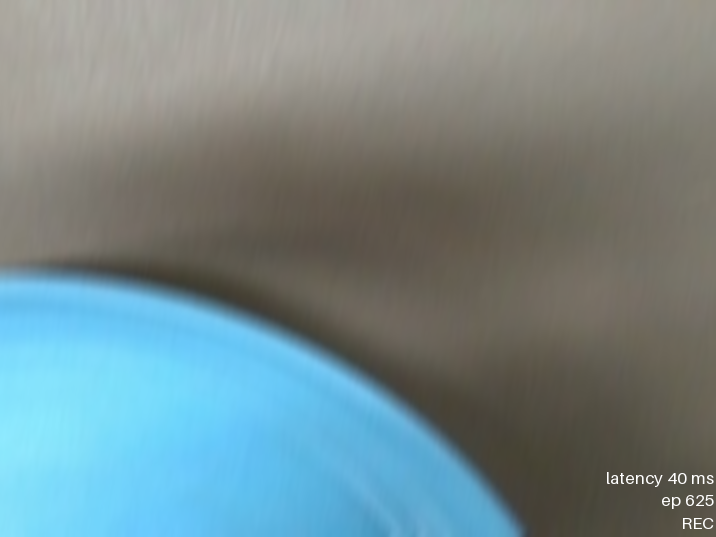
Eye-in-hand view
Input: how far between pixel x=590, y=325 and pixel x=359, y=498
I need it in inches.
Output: approximately 2.1 inches
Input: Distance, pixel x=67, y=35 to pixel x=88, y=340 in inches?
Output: approximately 2.1 inches
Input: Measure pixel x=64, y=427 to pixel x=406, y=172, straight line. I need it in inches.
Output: approximately 3.0 inches
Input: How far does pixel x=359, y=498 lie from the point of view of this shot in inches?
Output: approximately 7.3 inches
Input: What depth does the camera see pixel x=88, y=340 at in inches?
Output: approximately 7.0 inches
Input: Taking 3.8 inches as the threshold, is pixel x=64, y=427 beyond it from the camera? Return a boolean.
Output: true
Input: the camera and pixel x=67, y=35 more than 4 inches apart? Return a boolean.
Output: true
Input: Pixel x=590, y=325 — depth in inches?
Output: approximately 7.6 inches
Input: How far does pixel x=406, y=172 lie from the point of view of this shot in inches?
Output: approximately 7.3 inches
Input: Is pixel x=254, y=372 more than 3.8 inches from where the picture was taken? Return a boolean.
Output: true
